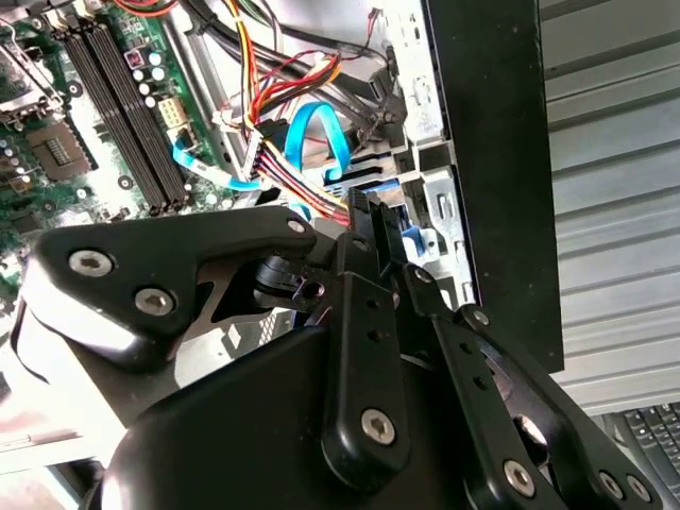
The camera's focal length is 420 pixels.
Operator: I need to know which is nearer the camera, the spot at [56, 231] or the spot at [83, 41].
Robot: Looks like the spot at [56, 231].
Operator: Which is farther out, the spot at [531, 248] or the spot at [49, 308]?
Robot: Farther: the spot at [531, 248]
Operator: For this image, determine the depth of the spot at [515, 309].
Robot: 19.5 cm, roughly.
